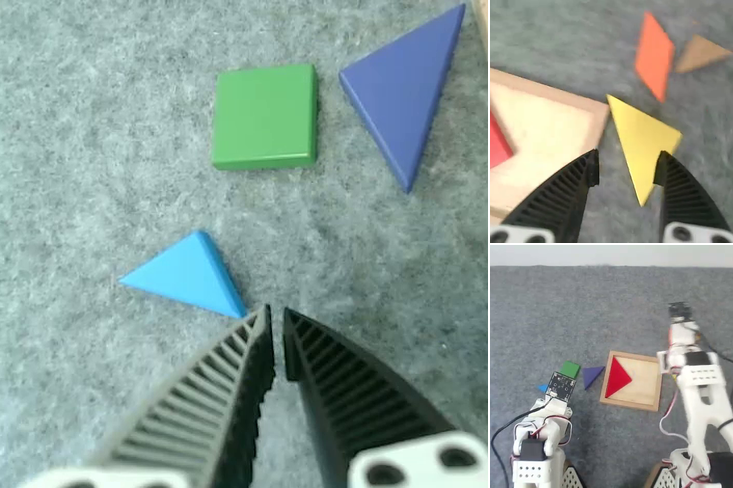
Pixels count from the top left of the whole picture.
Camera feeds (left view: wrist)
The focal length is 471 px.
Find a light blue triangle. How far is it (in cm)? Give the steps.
Position in the image: (184, 275)
Endpoints: (181, 301), (202, 231)
Size in pixels = sqrt((202 - 181)^2 + (301 - 231)^2) = 73 px
Real size ≈ 2.5 cm
Depth = focal length * real size / size in pixels = 471 * 2.5 / 73 = 16.1 cm
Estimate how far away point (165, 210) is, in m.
0.175
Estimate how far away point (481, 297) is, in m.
0.147
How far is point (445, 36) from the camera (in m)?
0.160
